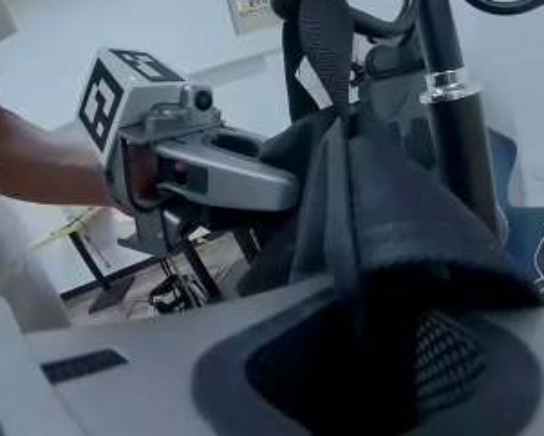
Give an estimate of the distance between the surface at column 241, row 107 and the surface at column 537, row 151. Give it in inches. Straight line: 89.3 inches.
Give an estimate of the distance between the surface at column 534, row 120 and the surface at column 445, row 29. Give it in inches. Straight line: 44.0 inches.
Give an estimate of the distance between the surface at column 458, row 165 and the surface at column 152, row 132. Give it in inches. Straight line: 9.3 inches.
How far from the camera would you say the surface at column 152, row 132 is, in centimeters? I'd say 19.3 centimeters.
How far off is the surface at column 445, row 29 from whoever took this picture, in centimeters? I'd estimate 13.9 centimeters.
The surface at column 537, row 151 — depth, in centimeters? I'd say 76.6 centimeters.
